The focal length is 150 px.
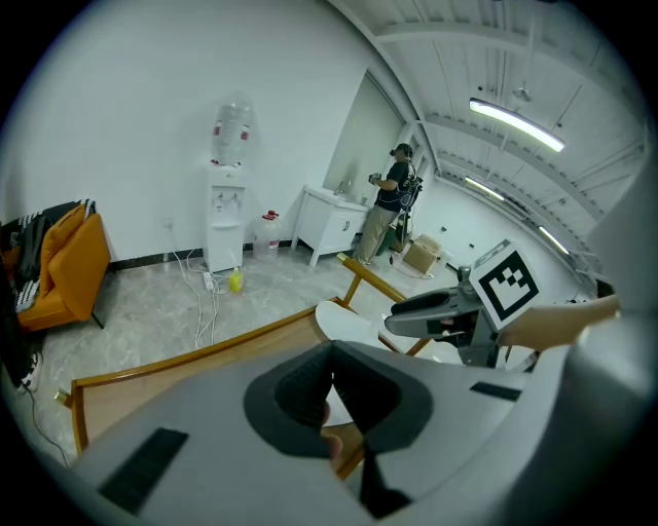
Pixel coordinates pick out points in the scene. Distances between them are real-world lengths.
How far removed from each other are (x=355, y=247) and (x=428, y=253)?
5.589ft

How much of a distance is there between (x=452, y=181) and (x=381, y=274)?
446.8 cm

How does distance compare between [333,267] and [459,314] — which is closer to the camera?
[459,314]

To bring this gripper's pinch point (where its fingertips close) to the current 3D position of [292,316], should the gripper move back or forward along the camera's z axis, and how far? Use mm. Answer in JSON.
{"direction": "forward", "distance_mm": 235}

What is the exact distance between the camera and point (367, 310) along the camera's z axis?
59.19 inches

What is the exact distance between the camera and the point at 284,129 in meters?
1.102

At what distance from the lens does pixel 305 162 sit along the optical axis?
1455 mm

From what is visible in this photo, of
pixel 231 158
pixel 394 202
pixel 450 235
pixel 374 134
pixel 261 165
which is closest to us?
pixel 231 158

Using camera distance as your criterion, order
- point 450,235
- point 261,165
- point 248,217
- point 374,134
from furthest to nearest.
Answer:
point 450,235 > point 374,134 > point 248,217 > point 261,165

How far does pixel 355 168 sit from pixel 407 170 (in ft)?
2.782

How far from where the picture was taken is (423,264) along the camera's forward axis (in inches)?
113.62

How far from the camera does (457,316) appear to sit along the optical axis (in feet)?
0.449

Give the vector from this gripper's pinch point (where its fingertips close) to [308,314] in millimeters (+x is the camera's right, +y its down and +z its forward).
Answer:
(-54, 77, 266)

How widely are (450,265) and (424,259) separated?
2.587 m

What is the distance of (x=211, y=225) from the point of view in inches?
37.55

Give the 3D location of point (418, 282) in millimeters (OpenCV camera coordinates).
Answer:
(1620, 336, 2501)

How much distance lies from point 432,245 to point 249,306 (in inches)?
135.55

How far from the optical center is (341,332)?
1.162 feet

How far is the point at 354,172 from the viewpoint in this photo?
209.8 cm

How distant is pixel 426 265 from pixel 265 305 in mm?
3052

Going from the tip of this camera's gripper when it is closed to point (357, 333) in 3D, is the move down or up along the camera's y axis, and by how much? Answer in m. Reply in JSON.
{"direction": "down", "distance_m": 0.122}

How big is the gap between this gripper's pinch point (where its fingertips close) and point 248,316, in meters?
1.086

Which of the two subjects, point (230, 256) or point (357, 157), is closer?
point (230, 256)

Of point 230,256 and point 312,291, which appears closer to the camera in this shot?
point 230,256

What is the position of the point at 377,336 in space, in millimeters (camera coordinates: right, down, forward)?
(134, 196, 380)

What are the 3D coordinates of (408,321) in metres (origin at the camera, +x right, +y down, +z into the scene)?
(0.103, 0.074, 0.177)

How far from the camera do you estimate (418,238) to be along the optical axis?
304.1cm
